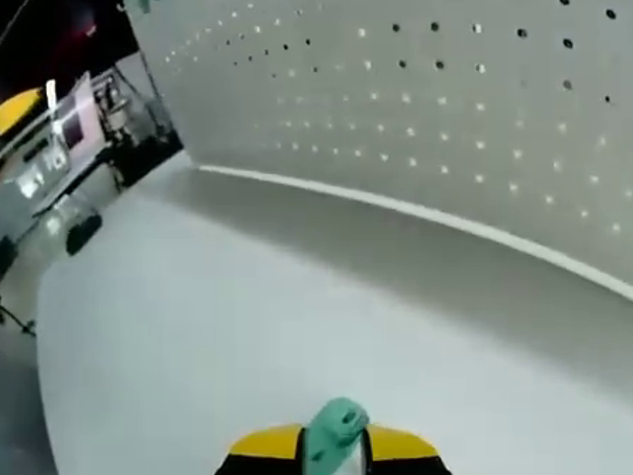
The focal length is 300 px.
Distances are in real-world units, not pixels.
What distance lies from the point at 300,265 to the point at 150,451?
178 millimetres

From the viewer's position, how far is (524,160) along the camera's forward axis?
0.489 feet

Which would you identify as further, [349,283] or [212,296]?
[212,296]

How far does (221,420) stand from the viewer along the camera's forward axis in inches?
5.76

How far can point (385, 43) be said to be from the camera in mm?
164

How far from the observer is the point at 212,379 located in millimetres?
171

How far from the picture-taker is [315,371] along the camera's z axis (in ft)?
0.520

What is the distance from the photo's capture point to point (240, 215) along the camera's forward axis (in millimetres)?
317

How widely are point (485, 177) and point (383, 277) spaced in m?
0.100

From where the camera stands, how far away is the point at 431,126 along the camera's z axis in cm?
18.4

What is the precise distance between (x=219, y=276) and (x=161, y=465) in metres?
0.161

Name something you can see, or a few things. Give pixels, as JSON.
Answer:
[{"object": "green hook", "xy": [335, 436]}]

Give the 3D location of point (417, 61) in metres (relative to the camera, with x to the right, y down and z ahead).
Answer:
(0.060, -0.115, 0.159)

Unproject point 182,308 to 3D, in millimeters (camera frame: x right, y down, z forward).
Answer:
(-114, 56, 230)

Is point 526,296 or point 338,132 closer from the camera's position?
point 526,296

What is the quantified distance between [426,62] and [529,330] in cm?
17.4

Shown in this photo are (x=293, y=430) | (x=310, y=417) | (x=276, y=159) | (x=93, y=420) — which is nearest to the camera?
(x=293, y=430)

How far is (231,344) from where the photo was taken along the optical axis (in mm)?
189
